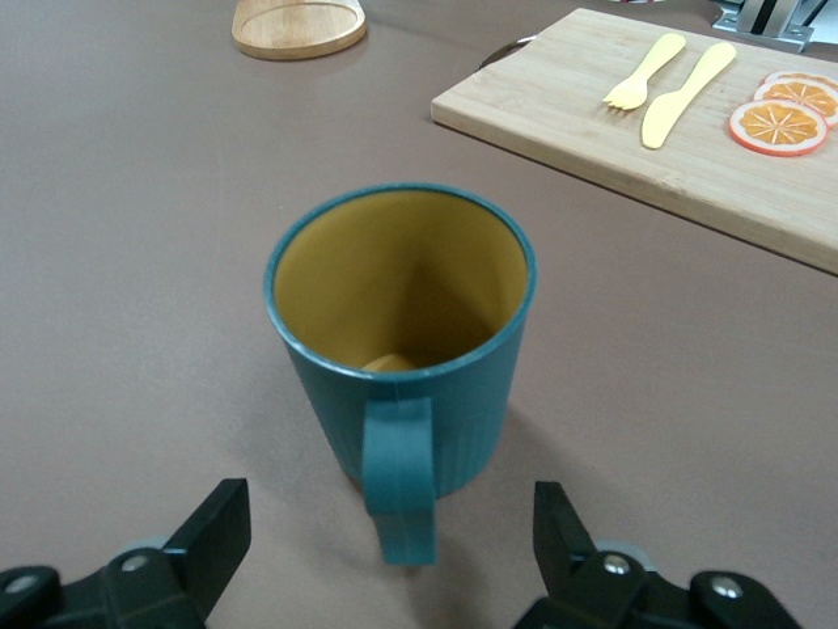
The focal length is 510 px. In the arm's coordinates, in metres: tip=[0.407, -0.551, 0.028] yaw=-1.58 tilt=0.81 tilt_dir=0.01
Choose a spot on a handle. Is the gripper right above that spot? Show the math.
Handle: pixel (400, 477)
Going straight down, the gripper lands at: (391, 512)
Gap right in the image ≈ 0.006 m
Gap up in the image ≈ -0.008 m, ignoring height (the point only appears above the landing spot because of the viewpoint)
Image right, in the arm's axes = (cos(yaw), sin(yaw)) = (cos(-1.58), sin(-1.58)) = (-0.009, -1.000)
Image up, in the arm's axes = (-sin(yaw), cos(yaw)) = (1.000, -0.009)
Move = gap right × image right + gap up × image up = 0.006 × (-0.009, -1.000) + (-0.008) × (1.000, -0.009) = (-0.008, -0.006) m
Target = tip + move = (0.407, -0.551) + (-0.008, -0.006) = (0.399, -0.557) m
Length of the move = √((-0.008)² + (-0.006)²) = 0.010 m
Lined up (within 0.02 m)? 0.010 < 0.02, so yes
